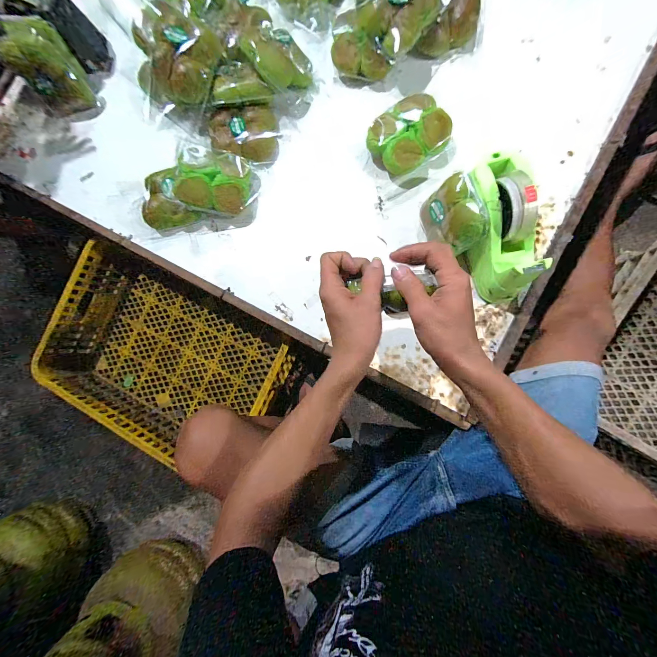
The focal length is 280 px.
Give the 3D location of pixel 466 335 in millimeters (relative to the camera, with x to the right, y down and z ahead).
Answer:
(132, 7, 268)

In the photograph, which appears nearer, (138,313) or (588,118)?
(588,118)

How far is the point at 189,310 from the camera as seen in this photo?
0.831 m

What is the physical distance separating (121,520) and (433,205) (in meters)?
1.071

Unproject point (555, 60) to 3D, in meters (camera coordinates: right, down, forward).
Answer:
(0.397, -0.468, 0.488)

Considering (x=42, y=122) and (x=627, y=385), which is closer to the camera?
(x=42, y=122)

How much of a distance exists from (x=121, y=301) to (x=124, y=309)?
0.028 meters

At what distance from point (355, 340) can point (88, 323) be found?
90.3 cm

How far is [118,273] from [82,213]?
0.982 ft

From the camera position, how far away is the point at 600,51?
474 millimetres

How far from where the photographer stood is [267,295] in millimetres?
512

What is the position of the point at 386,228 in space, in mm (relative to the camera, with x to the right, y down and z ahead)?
(103, -179, 498)

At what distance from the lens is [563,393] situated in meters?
0.440

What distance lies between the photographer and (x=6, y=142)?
0.621 meters

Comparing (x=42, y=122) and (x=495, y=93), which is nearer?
(x=495, y=93)

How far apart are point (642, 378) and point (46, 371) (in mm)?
1455

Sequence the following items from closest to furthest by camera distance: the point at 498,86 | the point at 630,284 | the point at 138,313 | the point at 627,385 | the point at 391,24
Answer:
the point at 391,24 < the point at 498,86 < the point at 630,284 < the point at 627,385 < the point at 138,313

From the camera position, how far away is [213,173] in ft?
1.574

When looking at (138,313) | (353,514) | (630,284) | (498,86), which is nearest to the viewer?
(353,514)

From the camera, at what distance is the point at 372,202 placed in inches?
19.82

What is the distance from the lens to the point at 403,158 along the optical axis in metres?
0.471

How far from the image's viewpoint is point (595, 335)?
0.464 m

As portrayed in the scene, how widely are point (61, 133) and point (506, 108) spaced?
869mm
